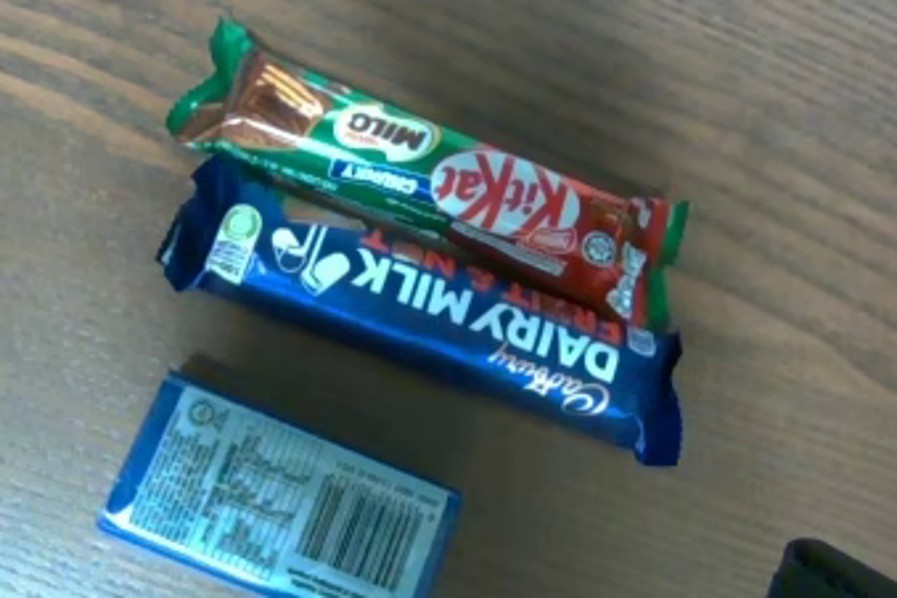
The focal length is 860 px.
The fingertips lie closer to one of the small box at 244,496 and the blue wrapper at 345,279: the small box.
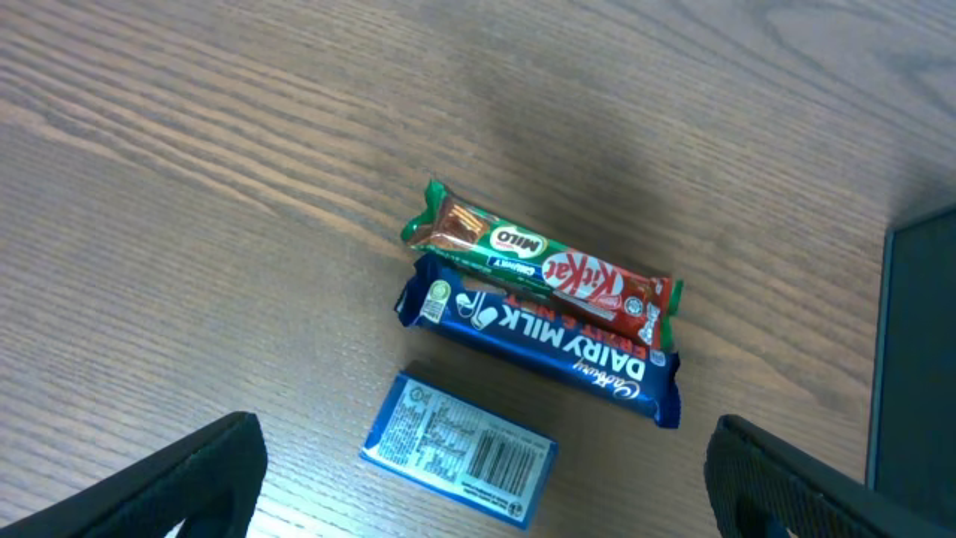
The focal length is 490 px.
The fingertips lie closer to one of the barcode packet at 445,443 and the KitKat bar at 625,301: the barcode packet.
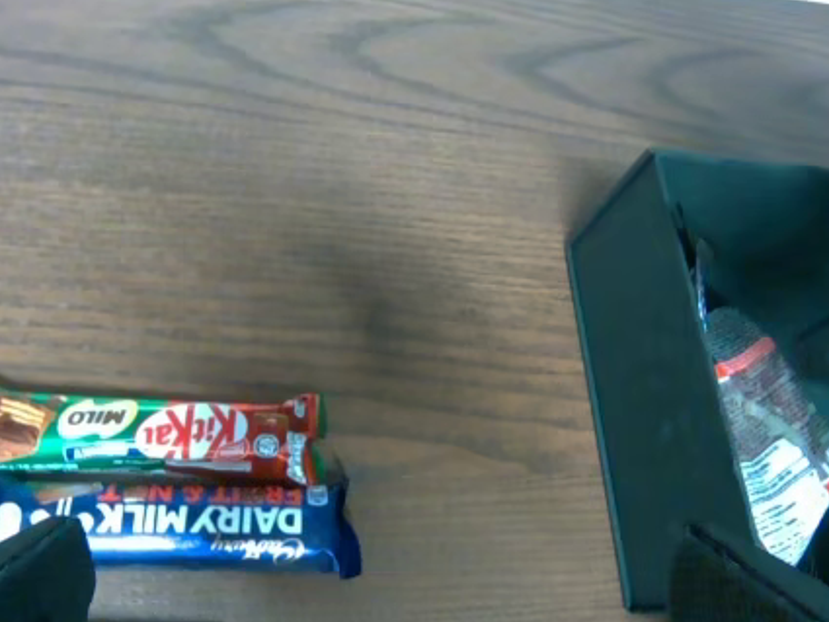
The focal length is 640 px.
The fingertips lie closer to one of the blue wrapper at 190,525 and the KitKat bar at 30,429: the blue wrapper.
